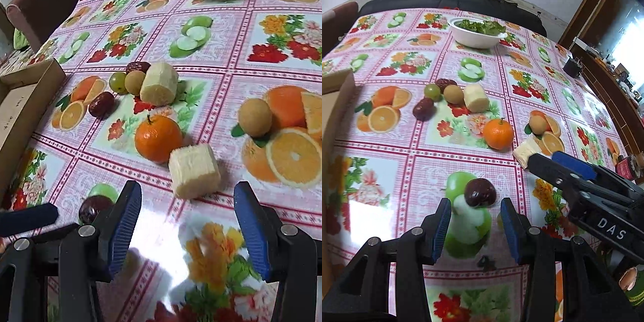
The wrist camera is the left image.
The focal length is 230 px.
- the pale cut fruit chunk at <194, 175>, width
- 3.1 cm.
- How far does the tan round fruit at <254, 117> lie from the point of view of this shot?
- 15.8 cm.
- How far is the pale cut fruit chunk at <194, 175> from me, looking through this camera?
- 13.8 cm.
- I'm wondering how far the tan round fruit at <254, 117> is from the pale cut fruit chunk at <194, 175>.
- 6.0 cm.
